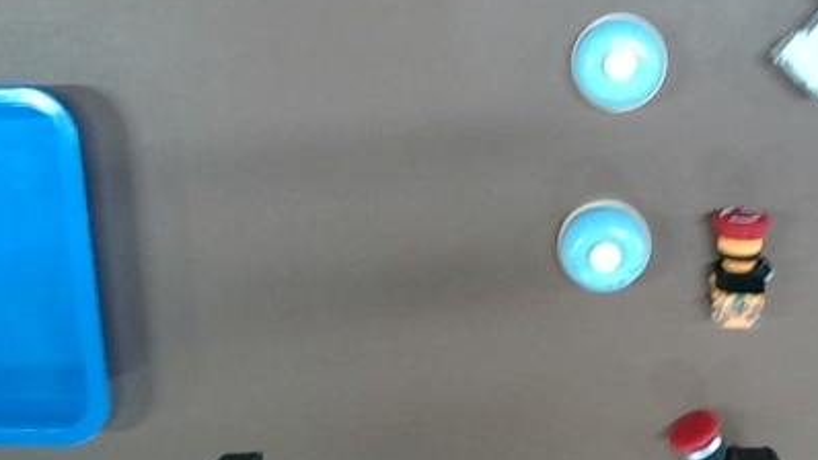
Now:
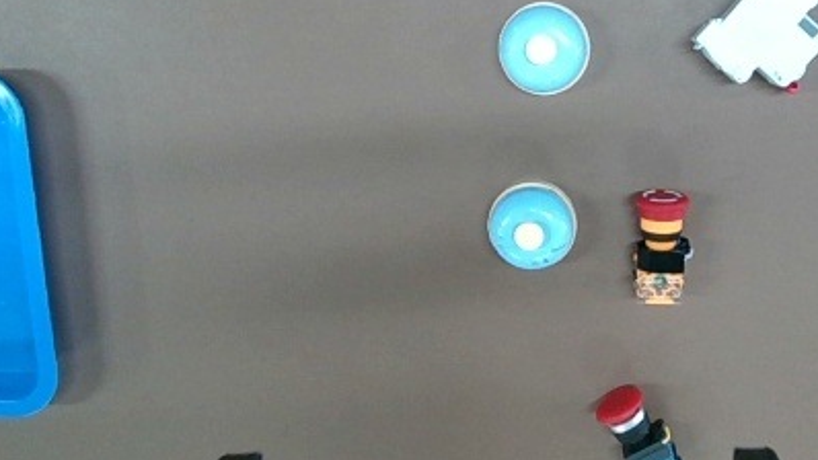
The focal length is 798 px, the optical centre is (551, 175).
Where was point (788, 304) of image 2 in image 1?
out of view
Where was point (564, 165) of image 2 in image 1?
[638, 182]
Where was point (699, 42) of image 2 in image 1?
[783, 55]
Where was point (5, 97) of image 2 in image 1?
[57, 113]
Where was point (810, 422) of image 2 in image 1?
out of view
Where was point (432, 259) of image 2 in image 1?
[499, 281]
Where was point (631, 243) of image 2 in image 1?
[707, 264]
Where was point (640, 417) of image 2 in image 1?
[716, 445]
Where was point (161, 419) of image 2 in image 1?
[214, 446]
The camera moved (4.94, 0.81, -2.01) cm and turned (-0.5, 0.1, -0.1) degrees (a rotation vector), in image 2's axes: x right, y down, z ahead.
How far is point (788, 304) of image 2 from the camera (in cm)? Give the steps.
Same point in image 1: out of view, so can't triangulate
Depth ≈ 58.0 cm
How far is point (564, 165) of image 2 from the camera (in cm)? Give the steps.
Same point in image 1: (638, 182)
Lens distortion: small
Corrected for the turn = (638, 182) rotated by (0.5, -0.1, 0.1) degrees = (637, 175)
Disparity in x = 637 - 564 = 73 px
Pixels from centre = 637 - 551 = 86 px
Depth = (focal length · move right - pixels from centre · move ahead) / disparity = (798 · 4.94 - 86 · (-2.01)) / 73 = (3942.12 - (-172.86)) / 73 = 4114.98 / 73 = 56.4 cm
